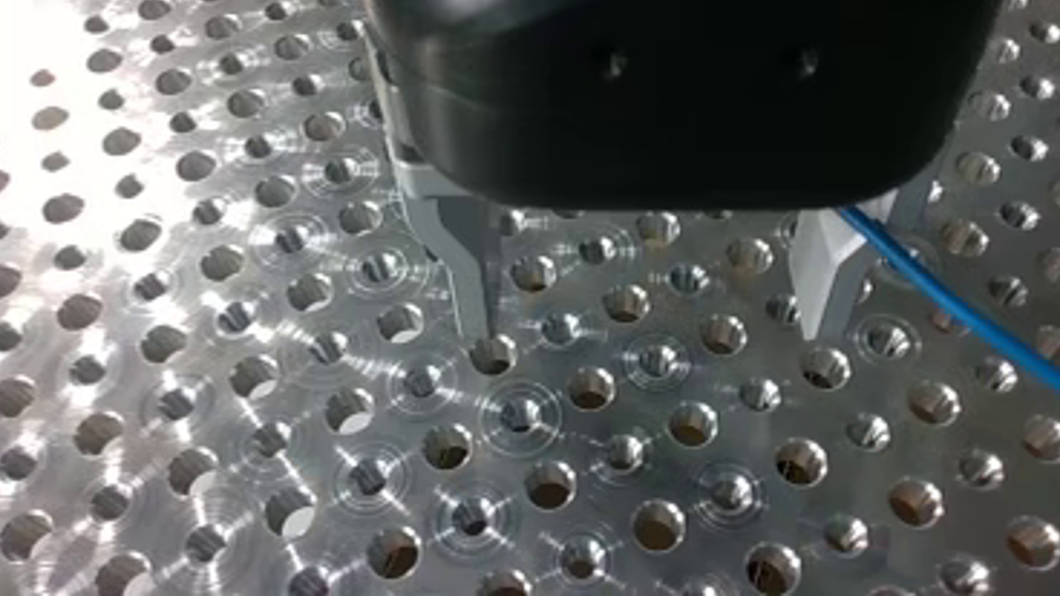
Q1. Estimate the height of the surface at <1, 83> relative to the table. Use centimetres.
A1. 0.0 centimeters

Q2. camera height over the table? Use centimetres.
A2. 15.2 centimeters

